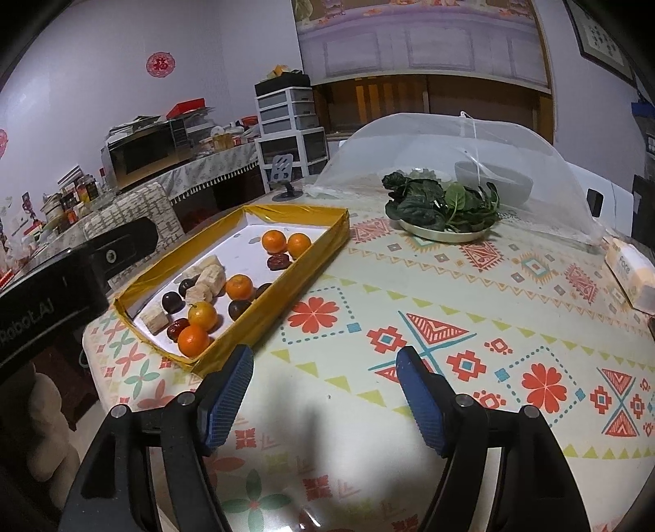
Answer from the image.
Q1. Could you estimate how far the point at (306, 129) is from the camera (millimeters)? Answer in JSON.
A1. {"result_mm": 1353}

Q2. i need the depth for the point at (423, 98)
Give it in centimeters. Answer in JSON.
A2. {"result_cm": 113.1}

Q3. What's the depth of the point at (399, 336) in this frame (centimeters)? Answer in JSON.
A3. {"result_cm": 22.6}

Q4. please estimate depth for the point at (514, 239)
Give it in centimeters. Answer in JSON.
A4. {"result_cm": 33.7}

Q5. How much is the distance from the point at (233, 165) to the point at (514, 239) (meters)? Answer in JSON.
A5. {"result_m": 1.598}

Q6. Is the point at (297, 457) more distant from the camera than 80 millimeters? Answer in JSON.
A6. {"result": true}

